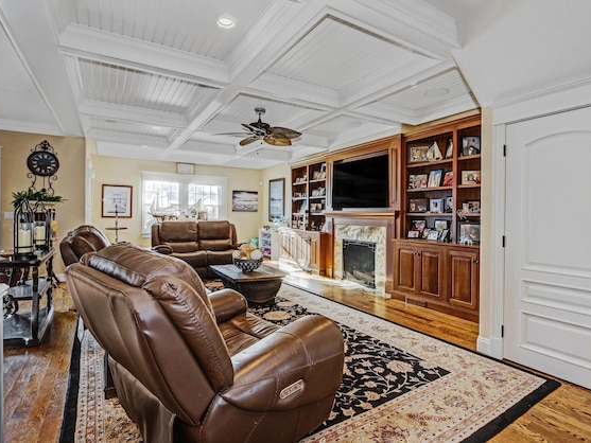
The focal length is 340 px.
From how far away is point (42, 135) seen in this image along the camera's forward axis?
562cm

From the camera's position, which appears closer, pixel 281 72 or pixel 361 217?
pixel 281 72

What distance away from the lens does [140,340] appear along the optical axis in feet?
3.75

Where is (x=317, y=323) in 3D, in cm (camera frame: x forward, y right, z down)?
(166, 11, 49)

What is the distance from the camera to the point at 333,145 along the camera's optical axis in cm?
637

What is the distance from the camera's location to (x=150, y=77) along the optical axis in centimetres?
387

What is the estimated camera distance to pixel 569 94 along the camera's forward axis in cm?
243

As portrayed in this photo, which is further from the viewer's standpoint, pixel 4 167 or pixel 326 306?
pixel 4 167

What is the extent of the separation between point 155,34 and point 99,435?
289 centimetres

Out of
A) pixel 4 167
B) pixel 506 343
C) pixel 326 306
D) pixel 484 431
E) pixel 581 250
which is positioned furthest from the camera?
pixel 4 167

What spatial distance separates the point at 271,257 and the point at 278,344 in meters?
7.27

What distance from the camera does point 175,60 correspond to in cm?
319

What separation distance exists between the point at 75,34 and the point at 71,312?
9.72 ft

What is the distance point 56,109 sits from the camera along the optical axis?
4421 mm

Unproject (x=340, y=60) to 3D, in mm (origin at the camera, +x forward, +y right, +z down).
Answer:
(3280, 429, -1538)

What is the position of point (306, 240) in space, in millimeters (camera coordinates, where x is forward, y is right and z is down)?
(7055, 225, 379)

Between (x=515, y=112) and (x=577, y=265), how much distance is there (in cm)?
127

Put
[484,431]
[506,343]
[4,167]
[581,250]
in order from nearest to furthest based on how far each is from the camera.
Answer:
1. [484,431]
2. [581,250]
3. [506,343]
4. [4,167]

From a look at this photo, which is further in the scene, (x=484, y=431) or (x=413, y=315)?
(x=413, y=315)

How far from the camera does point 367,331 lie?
137 inches

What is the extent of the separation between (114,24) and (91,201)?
5.67 m

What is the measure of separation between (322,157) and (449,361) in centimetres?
476

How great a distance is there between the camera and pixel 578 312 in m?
2.39
